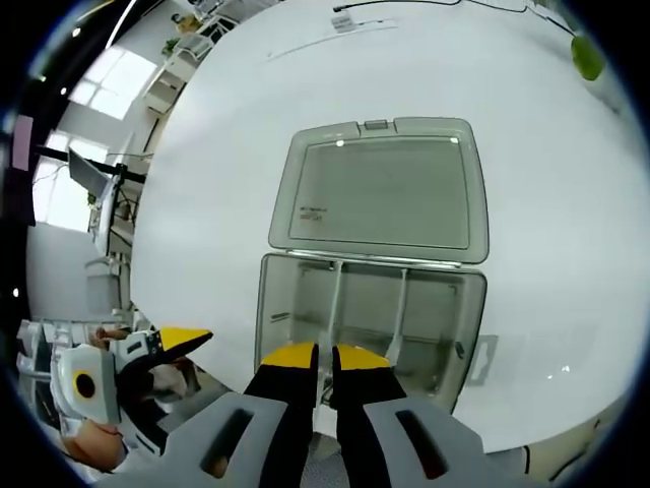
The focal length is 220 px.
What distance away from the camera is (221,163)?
288 mm

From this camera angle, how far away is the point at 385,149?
0.525 feet

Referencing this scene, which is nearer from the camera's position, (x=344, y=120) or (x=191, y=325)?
(x=344, y=120)

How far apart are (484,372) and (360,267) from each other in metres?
0.132

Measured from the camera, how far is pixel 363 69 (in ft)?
0.673

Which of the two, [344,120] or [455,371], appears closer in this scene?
[455,371]

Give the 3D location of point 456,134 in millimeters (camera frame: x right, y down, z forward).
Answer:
(105, -92, 132)

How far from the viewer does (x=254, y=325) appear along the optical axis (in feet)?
0.736

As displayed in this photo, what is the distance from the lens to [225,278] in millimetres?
251

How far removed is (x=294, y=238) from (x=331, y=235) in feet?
0.104

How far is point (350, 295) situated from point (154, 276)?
17.32 inches

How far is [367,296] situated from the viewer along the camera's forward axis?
0.175 meters

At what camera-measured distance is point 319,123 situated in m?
0.220

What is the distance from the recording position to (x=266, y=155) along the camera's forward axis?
24.7 centimetres

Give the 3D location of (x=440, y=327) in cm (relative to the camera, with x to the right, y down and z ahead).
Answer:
(9.1, 6.4, 14.6)

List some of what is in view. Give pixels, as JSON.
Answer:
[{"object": "clear plastic box", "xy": [272, 306]}]

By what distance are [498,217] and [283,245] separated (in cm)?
18.3

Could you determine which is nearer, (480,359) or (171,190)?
(480,359)
